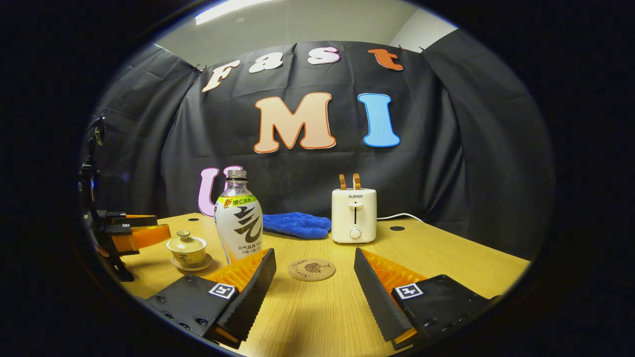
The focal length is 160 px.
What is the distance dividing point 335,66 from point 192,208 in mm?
1318

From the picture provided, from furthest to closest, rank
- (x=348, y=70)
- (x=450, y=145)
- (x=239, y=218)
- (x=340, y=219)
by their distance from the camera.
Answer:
(x=348, y=70)
(x=450, y=145)
(x=340, y=219)
(x=239, y=218)

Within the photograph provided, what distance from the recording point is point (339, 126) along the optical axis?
26.82 inches

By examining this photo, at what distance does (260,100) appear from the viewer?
0.733 m

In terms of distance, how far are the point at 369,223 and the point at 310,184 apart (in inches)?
14.28

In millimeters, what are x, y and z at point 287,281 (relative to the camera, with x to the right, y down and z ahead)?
(-55, 212, 230)

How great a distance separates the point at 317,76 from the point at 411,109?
52.4cm

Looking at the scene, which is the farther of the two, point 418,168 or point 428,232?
point 418,168

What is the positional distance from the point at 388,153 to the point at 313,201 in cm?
40.9

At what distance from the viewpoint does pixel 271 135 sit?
0.718 m

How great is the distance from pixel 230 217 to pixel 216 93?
115.5 cm

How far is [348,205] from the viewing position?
411 millimetres

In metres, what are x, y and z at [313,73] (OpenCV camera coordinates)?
(-0.023, -0.661, 0.711)

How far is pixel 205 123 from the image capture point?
2.627ft

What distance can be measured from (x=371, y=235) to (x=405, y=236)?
0.450ft

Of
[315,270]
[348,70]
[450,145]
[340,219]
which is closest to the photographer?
[315,270]

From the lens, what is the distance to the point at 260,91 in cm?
73.5

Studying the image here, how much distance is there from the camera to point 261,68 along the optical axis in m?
0.743

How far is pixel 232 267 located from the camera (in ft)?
0.287

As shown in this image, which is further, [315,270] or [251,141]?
[251,141]

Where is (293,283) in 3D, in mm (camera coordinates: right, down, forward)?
(-43, 211, 224)

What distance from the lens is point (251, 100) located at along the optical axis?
0.744 meters
